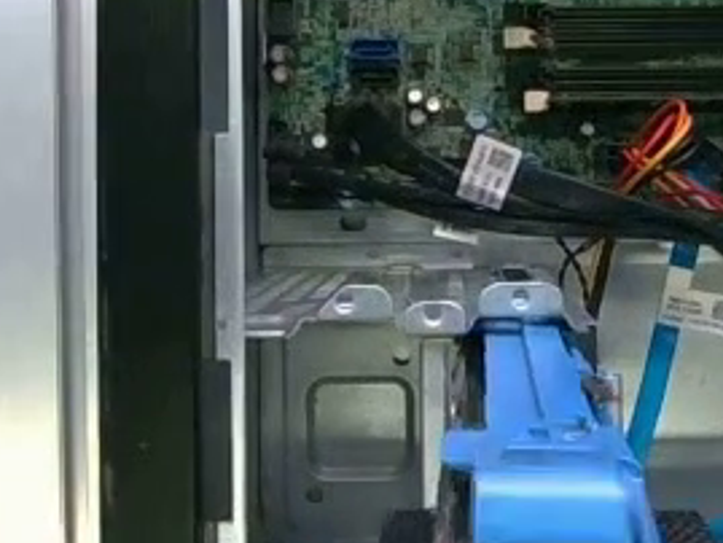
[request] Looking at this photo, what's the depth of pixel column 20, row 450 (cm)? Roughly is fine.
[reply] Somewhere near 40 cm.
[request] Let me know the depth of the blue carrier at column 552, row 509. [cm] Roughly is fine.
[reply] About 12 cm.
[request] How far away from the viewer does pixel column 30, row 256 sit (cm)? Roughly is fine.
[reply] It's about 39 cm away.
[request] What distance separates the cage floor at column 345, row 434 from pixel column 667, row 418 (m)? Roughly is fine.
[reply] Roughly 0.11 m.
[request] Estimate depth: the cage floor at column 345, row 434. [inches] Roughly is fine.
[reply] It's 15 in away.
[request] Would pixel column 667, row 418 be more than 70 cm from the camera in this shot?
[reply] nope
